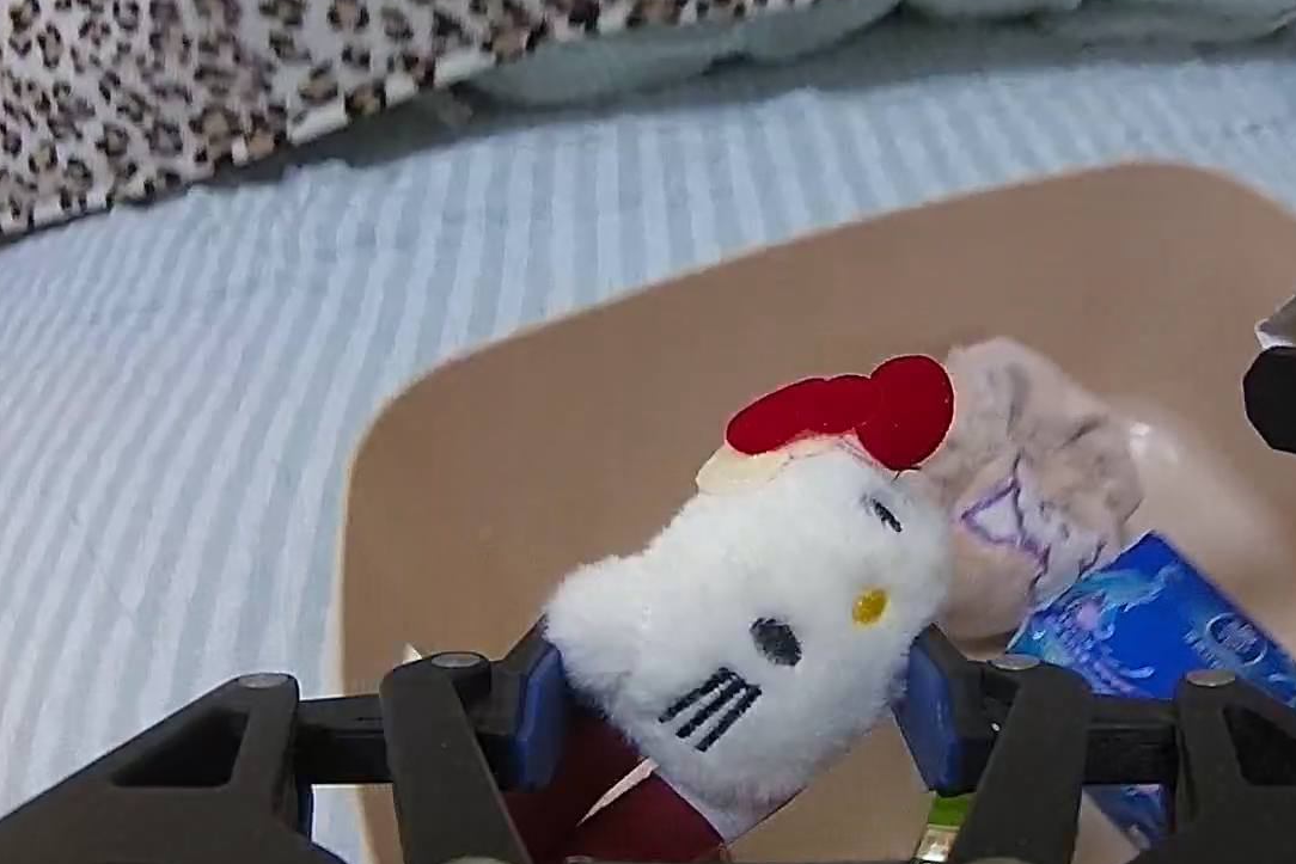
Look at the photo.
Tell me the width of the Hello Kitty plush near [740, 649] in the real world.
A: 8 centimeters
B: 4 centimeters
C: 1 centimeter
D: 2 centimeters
B

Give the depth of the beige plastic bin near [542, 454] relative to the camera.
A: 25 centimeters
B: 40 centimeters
A

